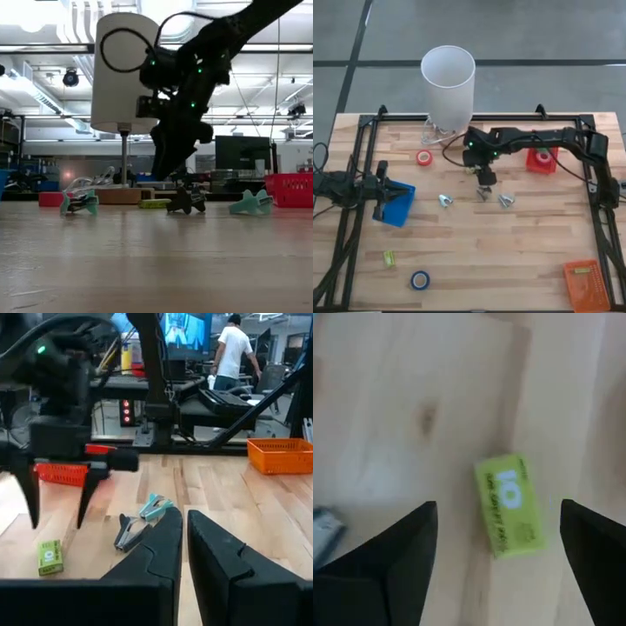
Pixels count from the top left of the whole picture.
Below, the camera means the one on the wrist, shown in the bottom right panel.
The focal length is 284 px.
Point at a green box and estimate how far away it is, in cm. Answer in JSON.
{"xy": [509, 517], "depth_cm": 14.1}
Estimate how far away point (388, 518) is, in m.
0.14
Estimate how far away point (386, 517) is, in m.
0.14
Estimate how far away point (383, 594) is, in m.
0.06
